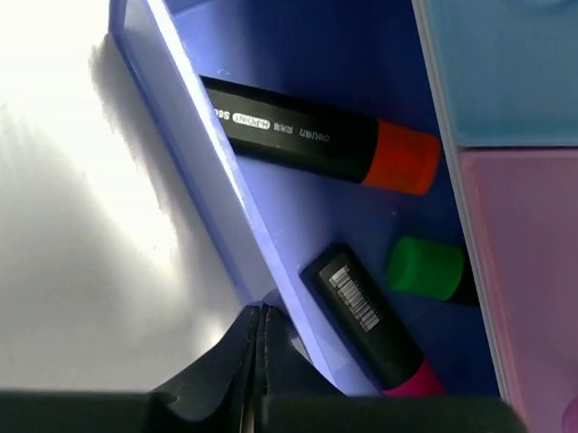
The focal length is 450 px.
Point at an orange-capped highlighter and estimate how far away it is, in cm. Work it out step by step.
Location: (326, 139)
Edge pixels: (307, 171), (324, 105)
Span in pixels = √((324 - 307)² + (171 - 105)²) = 68 px
Actual span ≈ 2.6 cm
Distance from the camera = focal length · actual span / span in pixels = 450 · 2.6 / 68 = 17.2 cm
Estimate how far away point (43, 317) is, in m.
0.167
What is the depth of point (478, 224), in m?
0.132
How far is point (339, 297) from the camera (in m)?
0.193
